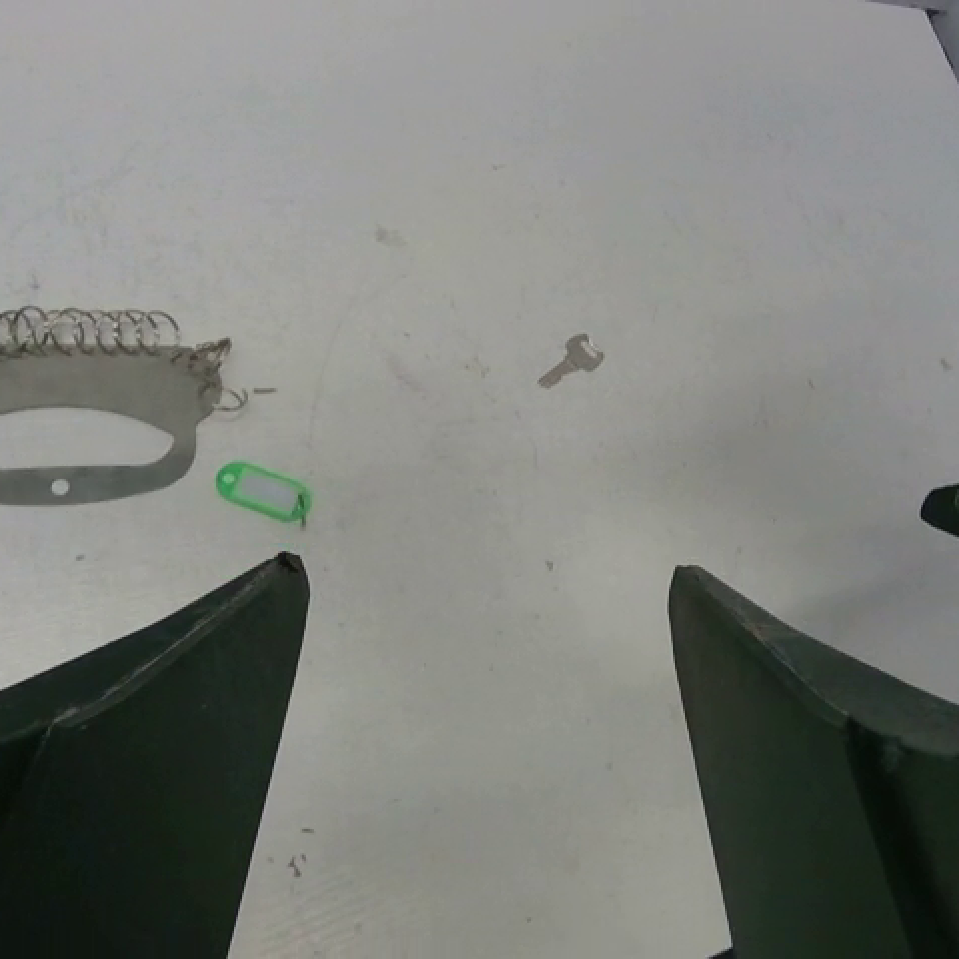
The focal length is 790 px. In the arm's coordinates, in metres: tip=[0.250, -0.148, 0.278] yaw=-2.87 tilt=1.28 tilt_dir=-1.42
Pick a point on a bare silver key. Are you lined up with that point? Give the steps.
Bare silver key: at (570, 362)
Going straight down, the gripper lands at: (303, 708)
Gap right in the picture ≈ 0.143 m
Gap up in the picture ≈ 0.221 m
Picture right, in the arm's axes = (cos(yaw), sin(yaw)) = (cos(-2.87), sin(-2.87)) = (-0.963, -0.268)
Picture up, in the arm's axes = (-sin(yaw), cos(yaw)) = (0.268, -0.963)
Move = gap right * picture right + gap up * picture up = 0.143 * (-0.963, -0.268) + 0.221 * (0.268, -0.963) = (-0.078, -0.251) m
Goal = tip + move = (0.250, -0.148) + (-0.078, -0.251) = (0.172, -0.399) m
Length of the move = sqrt((-0.078)^2 + (-0.251)^2) = 0.263 m
Lined up (within 0.02 m)? 0.263 >= 0.02, so no
